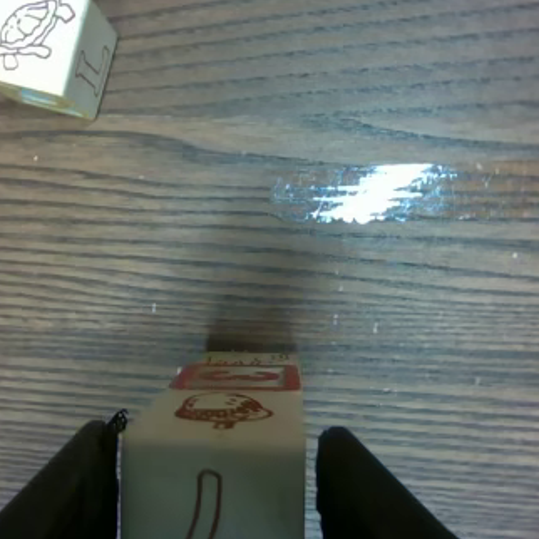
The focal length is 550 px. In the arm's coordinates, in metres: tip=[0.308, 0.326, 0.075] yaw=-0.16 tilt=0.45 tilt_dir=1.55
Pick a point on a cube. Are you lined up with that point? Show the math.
Cube: at (47, 37)
Where the gripper would land: (230, 455)
Gap right in the picture ≈ -0.058 m
Gap up in the picture ≈ 0.099 m
Picture right, in the arm's axes = (cos(yaw), sin(yaw)) = (cos(-0.16), sin(-0.16)) = (0.987, -0.159)
Picture up, in the arm's axes = (-sin(yaw), cos(yaw)) = (0.159, 0.987)
Move = gap right × picture right + gap up × picture up = -0.058 × (0.987, -0.159) + 0.099 × (0.159, 0.987) = (-0.042, 0.107) m
Target = tip + move = (0.308, 0.326) + (-0.042, 0.107) = (0.266, 0.433) m
Length of the move = √((-0.042)² + 0.107²) = 0.115 m
Lined up (within 0.02 m)? 0.115 ≥ 0.02, so no
